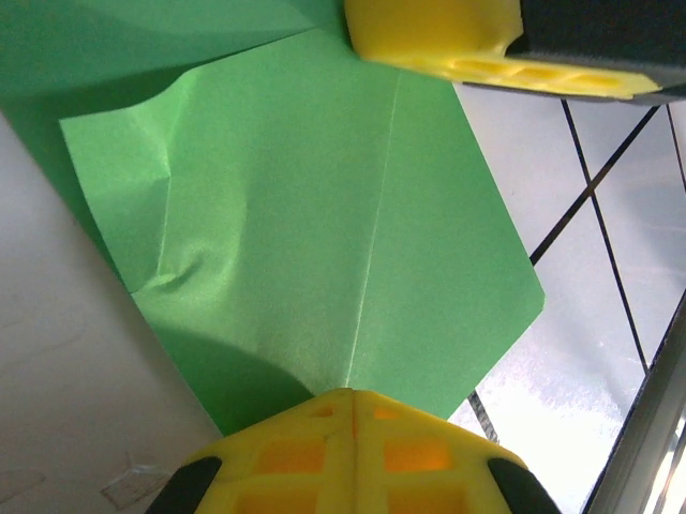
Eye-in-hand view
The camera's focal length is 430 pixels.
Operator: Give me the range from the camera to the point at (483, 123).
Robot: 12.7 cm
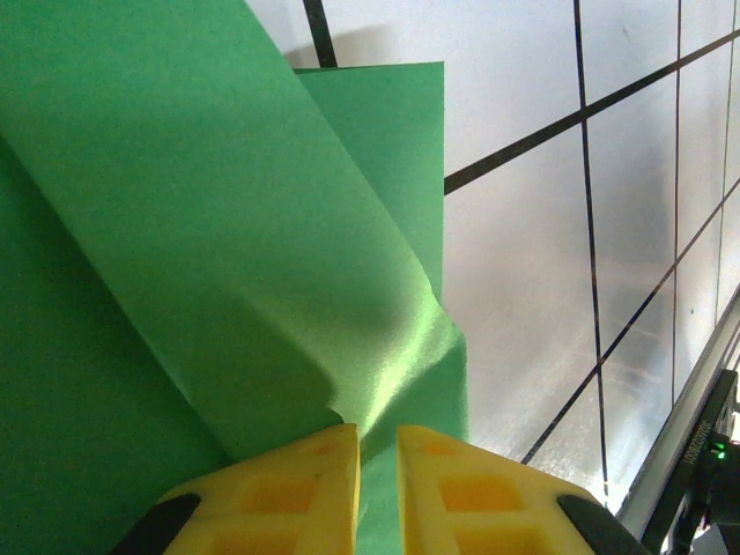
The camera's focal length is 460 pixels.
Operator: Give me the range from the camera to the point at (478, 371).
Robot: 12.7 cm
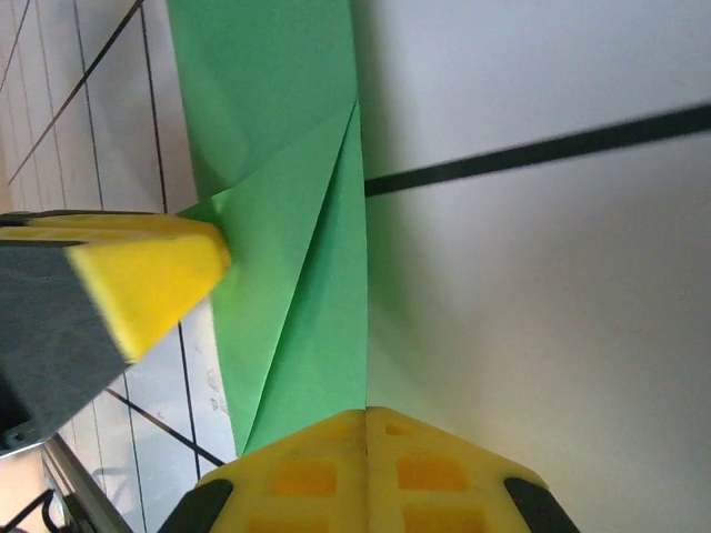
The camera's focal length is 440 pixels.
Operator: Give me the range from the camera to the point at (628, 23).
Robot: 6.3 cm
